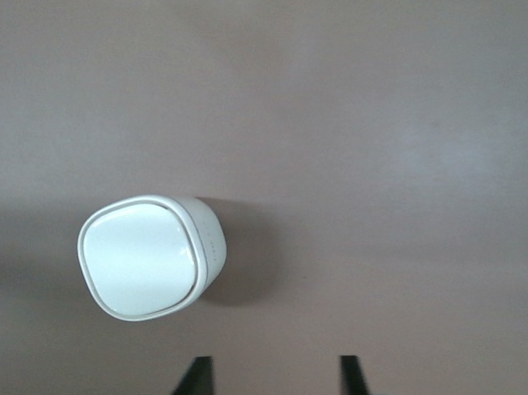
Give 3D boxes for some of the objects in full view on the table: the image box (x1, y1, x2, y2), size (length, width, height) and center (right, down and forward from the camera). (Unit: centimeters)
white plastic container: [77, 195, 226, 321], [13.2, 12.7, 13.4], [-11.8, 6.2, 48.4] cm

